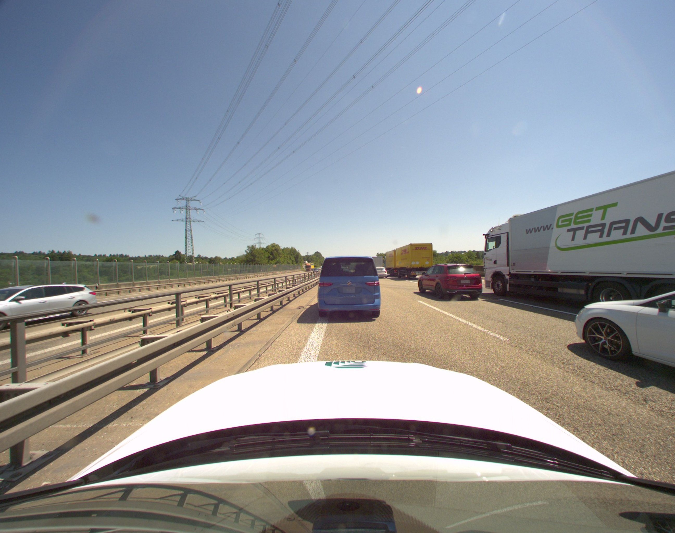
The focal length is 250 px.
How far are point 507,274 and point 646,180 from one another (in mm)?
6119

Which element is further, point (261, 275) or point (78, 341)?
point (261, 275)

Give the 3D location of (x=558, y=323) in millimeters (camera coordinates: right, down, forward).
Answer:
(5515, 1475, 6433)

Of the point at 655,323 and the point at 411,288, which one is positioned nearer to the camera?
the point at 655,323

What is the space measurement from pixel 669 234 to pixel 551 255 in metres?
3.30

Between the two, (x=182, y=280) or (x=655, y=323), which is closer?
(x=655, y=323)

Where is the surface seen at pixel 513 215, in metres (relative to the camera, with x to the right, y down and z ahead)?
(7.95, -2.27, 11.72)

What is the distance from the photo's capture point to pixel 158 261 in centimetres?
3286

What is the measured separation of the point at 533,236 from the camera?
1019 centimetres

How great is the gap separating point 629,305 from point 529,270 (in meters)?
7.33

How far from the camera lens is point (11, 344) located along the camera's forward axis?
3.42 m

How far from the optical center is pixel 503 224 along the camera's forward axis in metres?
12.3

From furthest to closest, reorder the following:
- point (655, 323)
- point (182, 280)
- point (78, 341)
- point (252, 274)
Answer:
point (252, 274)
point (182, 280)
point (78, 341)
point (655, 323)

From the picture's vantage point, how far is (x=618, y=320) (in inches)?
153

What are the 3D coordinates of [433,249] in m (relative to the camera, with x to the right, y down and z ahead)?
(10.20, -1.73, 28.24)

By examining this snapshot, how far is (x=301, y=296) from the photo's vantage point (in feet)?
41.6

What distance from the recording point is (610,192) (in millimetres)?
7270

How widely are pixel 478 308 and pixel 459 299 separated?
7.32 ft

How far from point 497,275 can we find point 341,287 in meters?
9.91

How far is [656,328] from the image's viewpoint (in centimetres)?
341

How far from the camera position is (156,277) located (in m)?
32.6

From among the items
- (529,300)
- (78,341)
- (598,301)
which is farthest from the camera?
(529,300)

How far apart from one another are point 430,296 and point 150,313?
11159mm
